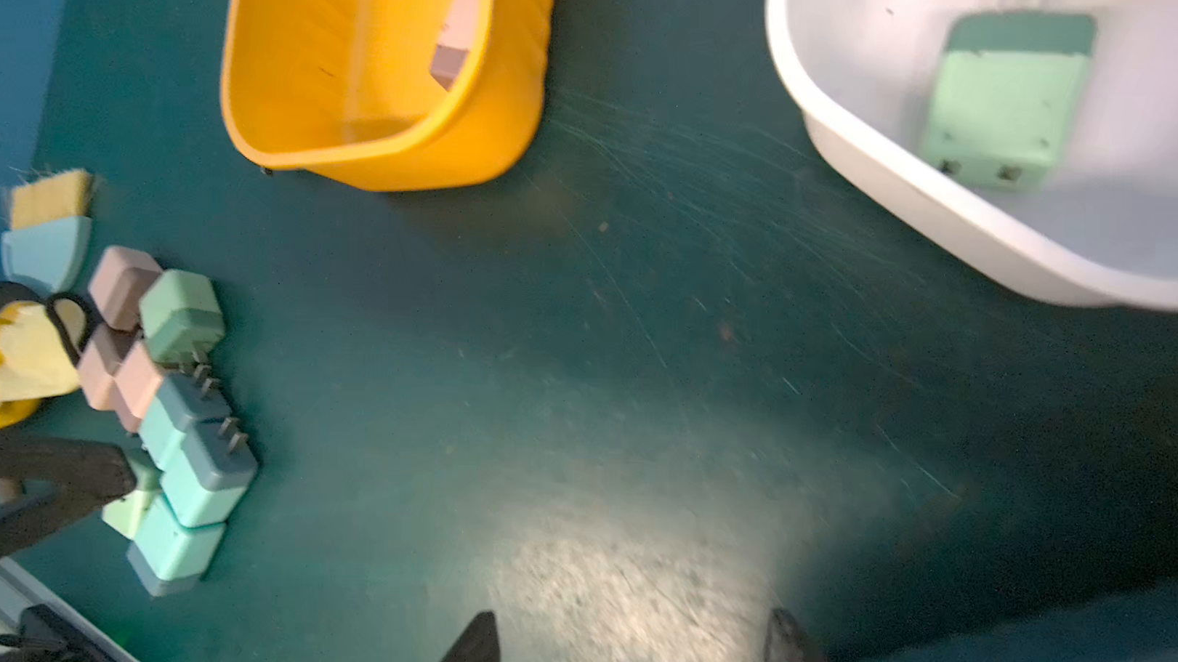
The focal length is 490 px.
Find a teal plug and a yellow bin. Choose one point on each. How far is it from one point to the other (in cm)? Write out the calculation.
Teal plug: at (206, 477), depth ≈ 29.3 cm
Yellow bin: at (337, 105), depth ≈ 29.7 cm
Offset across the image ≈ 22.3 cm
Depth offset = 29.7 - 29.3 = 0.4 cm
Distance = √(offset across the image² + depth offset²) = √(22.3² + 0.4²) = 22.3 cm
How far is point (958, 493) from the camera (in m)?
0.181
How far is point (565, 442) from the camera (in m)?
0.239
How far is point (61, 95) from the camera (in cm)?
44.2
